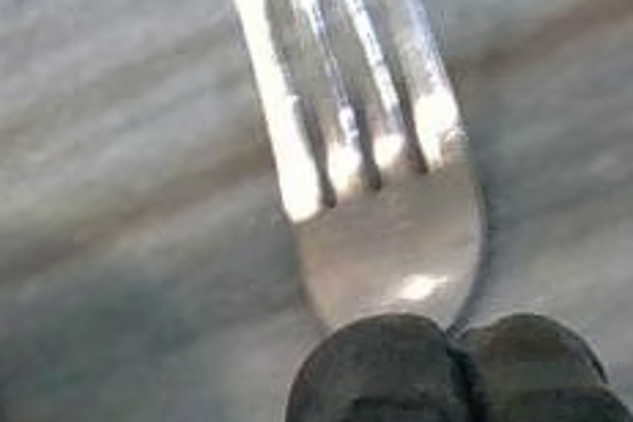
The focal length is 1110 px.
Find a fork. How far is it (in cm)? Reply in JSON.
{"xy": [382, 201], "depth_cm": 13.1}
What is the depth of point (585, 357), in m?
0.098
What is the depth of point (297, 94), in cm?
14.8
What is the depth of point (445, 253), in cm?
12.3
